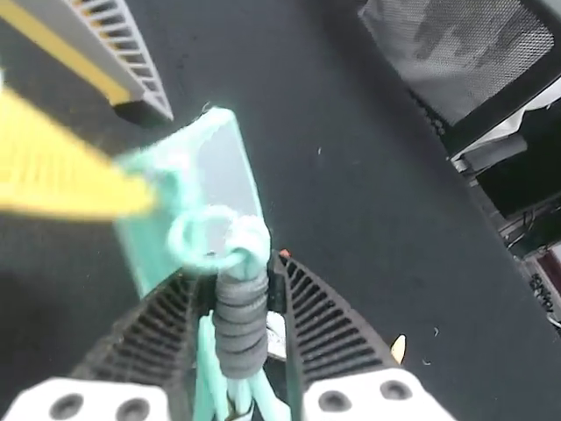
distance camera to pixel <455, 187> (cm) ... 47.1
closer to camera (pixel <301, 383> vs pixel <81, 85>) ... pixel <301, 383>
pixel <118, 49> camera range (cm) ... 12.1
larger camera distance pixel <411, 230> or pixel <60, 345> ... pixel <411, 230>
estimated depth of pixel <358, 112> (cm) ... 46.3
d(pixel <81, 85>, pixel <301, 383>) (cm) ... 34.7
